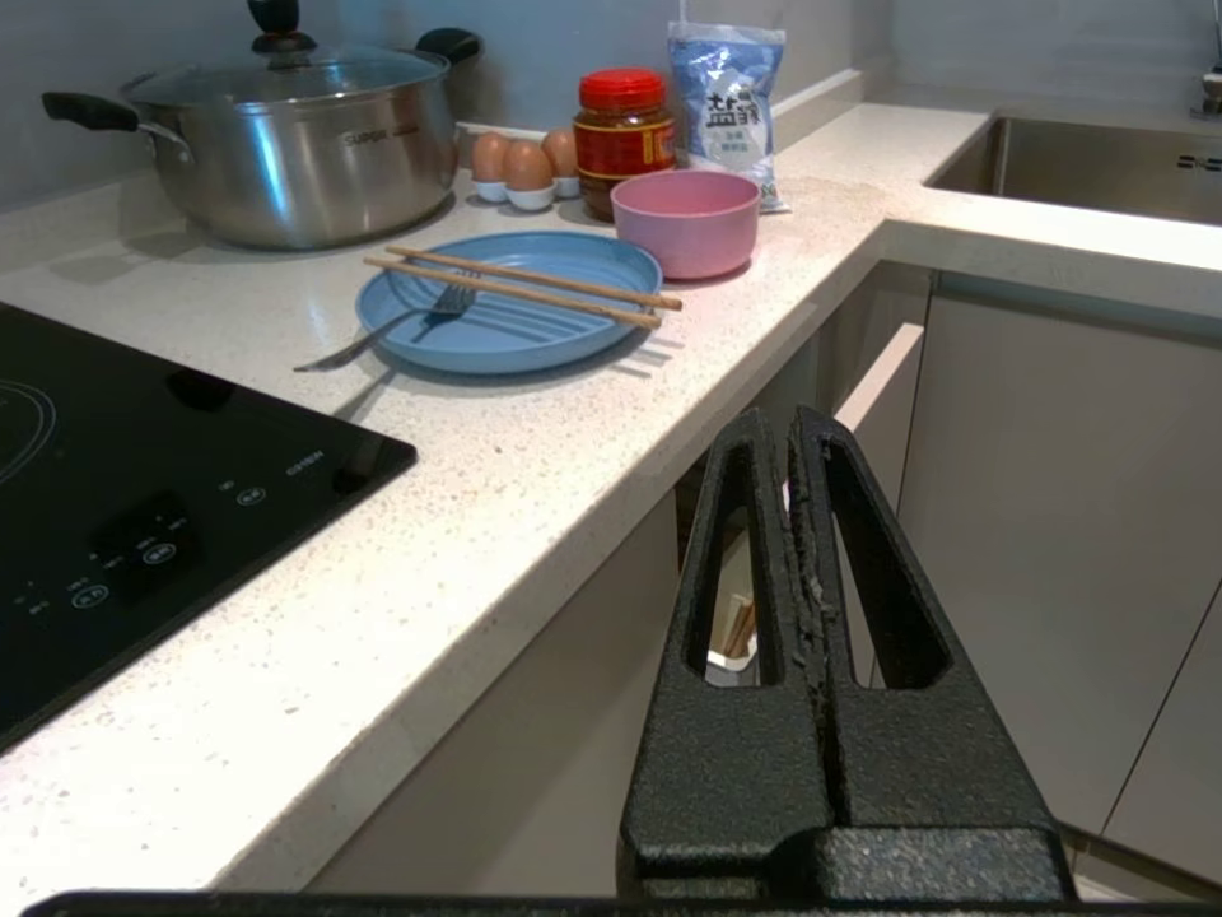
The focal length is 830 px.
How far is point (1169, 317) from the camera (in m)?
0.688
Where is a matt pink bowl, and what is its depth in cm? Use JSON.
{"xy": [686, 218], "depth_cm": 58.9}
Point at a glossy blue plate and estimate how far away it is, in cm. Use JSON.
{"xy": [466, 345], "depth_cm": 53.1}
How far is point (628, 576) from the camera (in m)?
0.514
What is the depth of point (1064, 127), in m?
1.061
